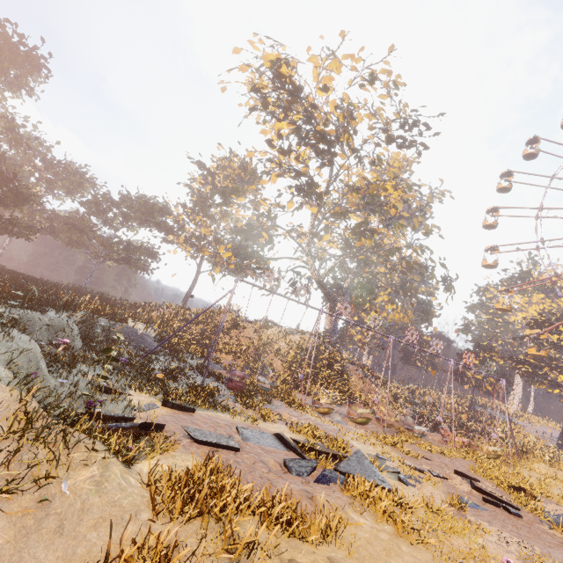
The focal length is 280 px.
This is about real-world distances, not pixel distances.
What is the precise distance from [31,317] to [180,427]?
921 centimetres

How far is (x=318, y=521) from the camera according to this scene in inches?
204

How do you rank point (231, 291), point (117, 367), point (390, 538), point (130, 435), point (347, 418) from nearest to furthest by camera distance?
point (390, 538)
point (130, 435)
point (117, 367)
point (231, 291)
point (347, 418)

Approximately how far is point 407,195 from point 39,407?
40274 mm

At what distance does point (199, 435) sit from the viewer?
27.0ft

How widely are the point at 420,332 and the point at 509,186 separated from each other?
120 ft

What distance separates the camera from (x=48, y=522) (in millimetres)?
3680

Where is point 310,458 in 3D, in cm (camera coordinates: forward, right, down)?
(898, 94, 565)

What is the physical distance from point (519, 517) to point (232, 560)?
12.7 m

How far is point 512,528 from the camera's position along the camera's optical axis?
30.6 feet

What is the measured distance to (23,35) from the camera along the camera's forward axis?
106 ft

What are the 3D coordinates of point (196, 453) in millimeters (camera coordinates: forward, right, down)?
(7242, -2184, 4425)

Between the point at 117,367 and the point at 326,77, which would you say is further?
the point at 326,77

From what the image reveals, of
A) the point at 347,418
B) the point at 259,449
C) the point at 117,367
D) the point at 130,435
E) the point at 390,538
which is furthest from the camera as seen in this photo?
the point at 347,418

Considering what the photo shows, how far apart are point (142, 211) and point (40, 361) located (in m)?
42.7

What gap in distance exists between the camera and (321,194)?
27359 mm

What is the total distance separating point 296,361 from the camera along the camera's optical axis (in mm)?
24203

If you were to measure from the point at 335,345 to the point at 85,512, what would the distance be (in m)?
31.9

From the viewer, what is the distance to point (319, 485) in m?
7.79

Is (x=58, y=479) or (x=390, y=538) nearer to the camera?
(x=58, y=479)

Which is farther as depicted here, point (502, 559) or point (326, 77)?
point (326, 77)

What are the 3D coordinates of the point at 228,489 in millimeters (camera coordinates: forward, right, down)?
(5105, -965, 3773)

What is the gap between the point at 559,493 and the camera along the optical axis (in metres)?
16.2
